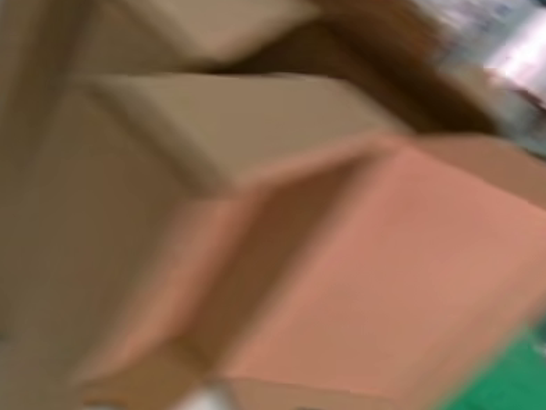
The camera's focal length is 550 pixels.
Give the depth of point 473,281 relative to the camera. Answer in cm.
38.6 centimeters

Distance of point 379,317 from the lens? Answer in cm.
39.6 centimeters

Point 60,348 and point 484,288: which of them is farther from the lens?
point 484,288

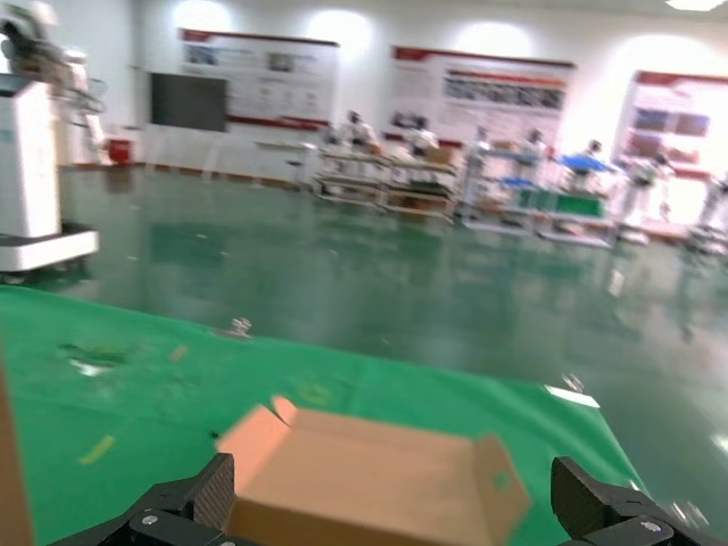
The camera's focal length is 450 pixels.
Give the depth of the box near 374,479 relative to the camera. Answer in cm.
48.0 centimeters

Distance of point 295,117 from the lens? Answer in cm.
608.8 centimeters

Point 11,188 and point 478,63: which of them is farther from the lens?
point 478,63

